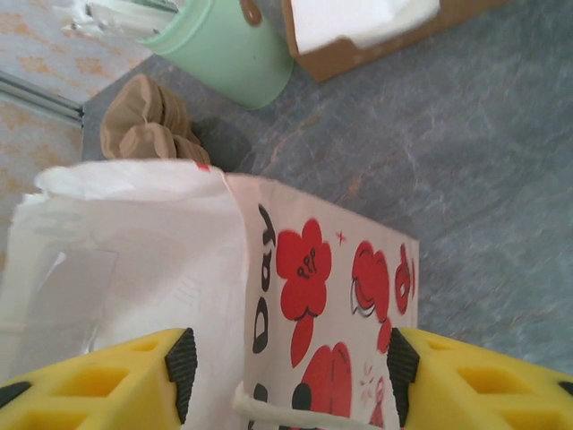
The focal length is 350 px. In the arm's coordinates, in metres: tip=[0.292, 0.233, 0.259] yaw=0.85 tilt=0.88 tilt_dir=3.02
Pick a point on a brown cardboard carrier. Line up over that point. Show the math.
Brown cardboard carrier: at (338, 57)
Spot straight below the gripper: (455, 311)
Error right in the picture ~ -0.080 m
Error up in the picture ~ 0.253 m
Picture right, in the arm's axes = (cos(yaw), sin(yaw)) = (cos(0.85), sin(0.85)) = (0.660, 0.751)
Picture up, in the arm's axes = (-sin(yaw), cos(yaw)) = (-0.751, 0.660)
Move = error right * picture right + error up * picture up = -0.080 * (0.660, 0.751) + 0.253 * (-0.751, 0.660) = (-0.243, 0.107) m
Goal = tip + move = (0.292, 0.233) + (-0.243, 0.107) = (0.049, 0.340) m
Length of the move = sqrt((-0.243)**2 + 0.107**2) = 0.266 m
Lined up already (within 0.02 m)? 0.266 >= 0.02, so no
